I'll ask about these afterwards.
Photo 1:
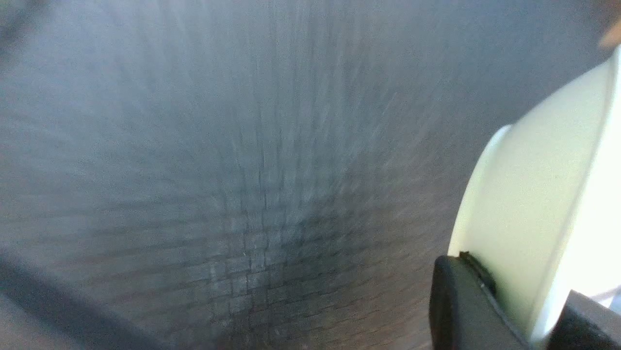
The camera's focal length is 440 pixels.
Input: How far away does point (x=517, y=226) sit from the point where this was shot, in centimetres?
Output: Around 10.0 cm.
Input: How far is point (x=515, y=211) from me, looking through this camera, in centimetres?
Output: The depth is 10.3 cm.
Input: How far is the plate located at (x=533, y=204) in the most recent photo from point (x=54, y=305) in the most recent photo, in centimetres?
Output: I get 20.0 cm.
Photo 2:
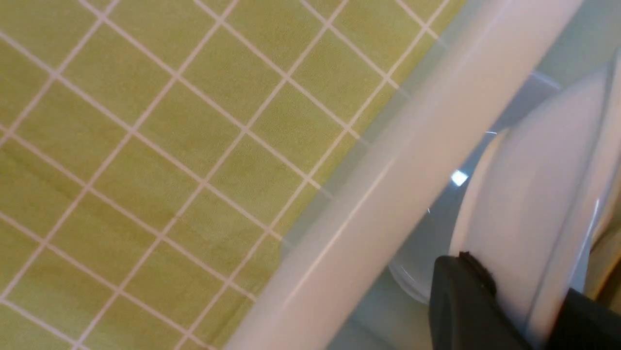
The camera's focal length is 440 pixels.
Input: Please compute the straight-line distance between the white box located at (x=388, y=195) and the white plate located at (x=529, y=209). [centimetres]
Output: About 3.4 cm, straight-line.
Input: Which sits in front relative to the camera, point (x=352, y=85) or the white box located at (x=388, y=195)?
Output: The white box located at (x=388, y=195) is in front.
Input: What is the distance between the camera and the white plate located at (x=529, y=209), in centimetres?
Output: That's 10.0 cm.
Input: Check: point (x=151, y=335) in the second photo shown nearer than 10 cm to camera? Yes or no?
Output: no
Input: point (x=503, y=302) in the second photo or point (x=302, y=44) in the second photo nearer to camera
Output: That would be point (x=503, y=302) in the second photo.
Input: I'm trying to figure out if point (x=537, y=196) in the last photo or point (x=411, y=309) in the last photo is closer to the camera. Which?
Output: It looks like point (x=537, y=196) in the last photo is nearer.
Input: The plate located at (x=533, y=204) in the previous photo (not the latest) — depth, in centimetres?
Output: Looks like 9.8 cm.
